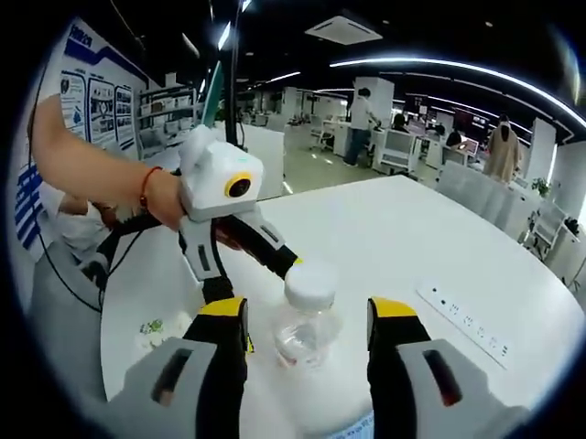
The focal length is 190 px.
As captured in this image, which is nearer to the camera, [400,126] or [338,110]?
[400,126]

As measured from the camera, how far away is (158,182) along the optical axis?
0.18 m

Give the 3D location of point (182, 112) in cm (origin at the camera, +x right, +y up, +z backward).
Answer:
(-273.0, 228.7, -328.9)

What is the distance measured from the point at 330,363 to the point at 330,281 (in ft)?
0.57

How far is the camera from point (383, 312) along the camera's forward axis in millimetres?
89

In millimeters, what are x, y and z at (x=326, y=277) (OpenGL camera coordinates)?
(14, -39, -111)

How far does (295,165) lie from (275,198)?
298.5 cm

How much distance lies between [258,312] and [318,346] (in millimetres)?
168

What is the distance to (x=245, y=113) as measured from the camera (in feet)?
15.30

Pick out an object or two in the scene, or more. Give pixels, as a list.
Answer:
- small green-printed wrapper (151, 327)

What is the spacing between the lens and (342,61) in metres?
3.84

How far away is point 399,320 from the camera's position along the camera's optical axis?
7.7 centimetres

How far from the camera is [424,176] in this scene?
347.9cm

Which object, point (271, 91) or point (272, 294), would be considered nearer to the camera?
point (272, 294)

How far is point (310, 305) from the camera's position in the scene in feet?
0.33

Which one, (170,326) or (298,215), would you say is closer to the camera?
(170,326)

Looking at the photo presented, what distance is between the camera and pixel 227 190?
0.512ft

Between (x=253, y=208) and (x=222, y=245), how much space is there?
0.720 feet
